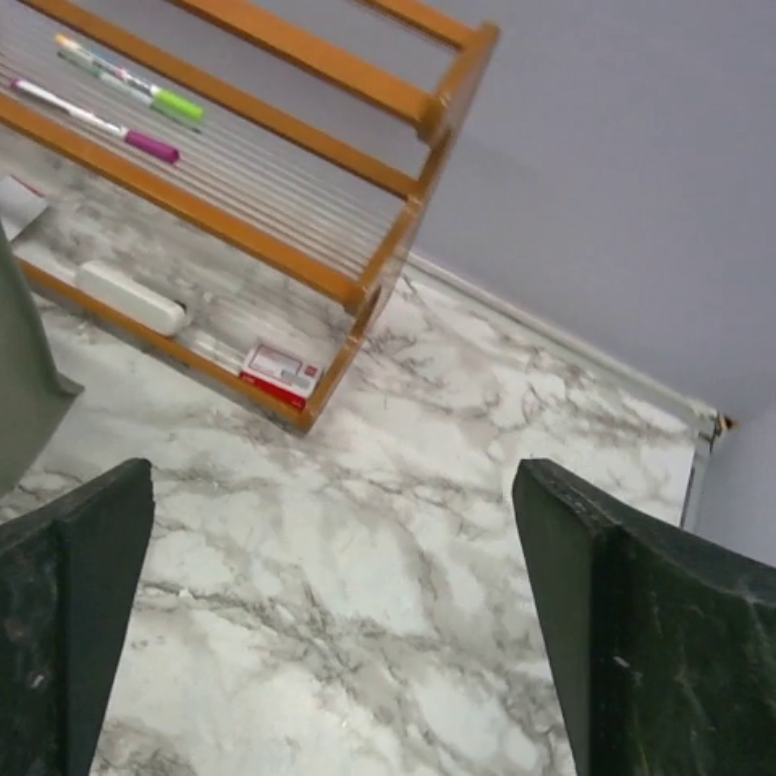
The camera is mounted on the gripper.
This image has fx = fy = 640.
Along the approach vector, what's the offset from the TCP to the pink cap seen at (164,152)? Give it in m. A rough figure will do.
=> About 0.37 m along the axis.
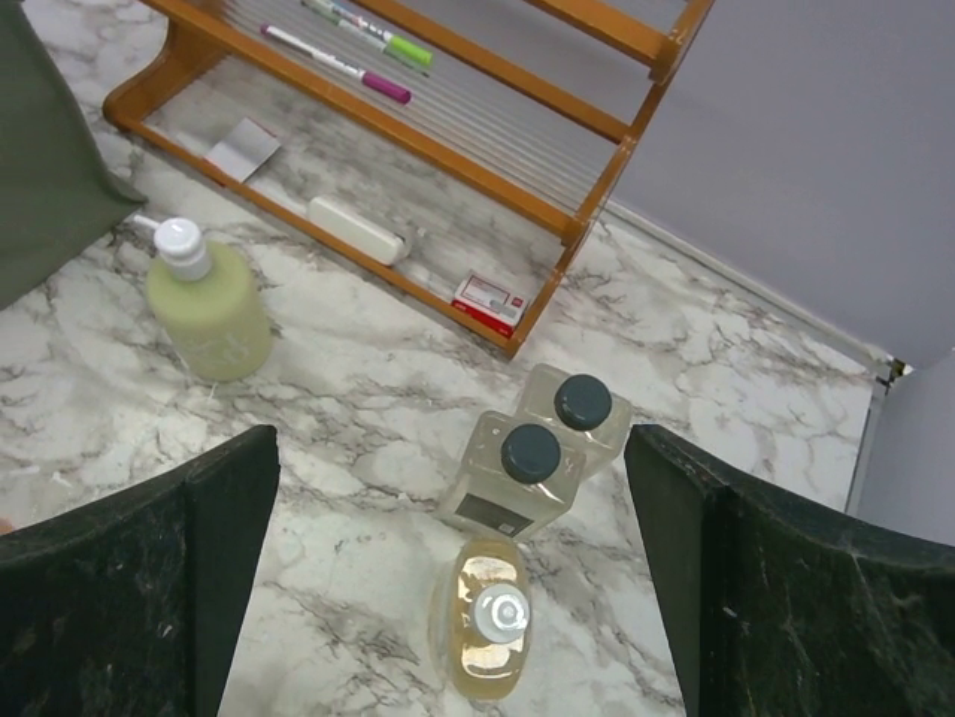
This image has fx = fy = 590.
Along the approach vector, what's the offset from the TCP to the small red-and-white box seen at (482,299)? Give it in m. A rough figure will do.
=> About 0.34 m along the axis.
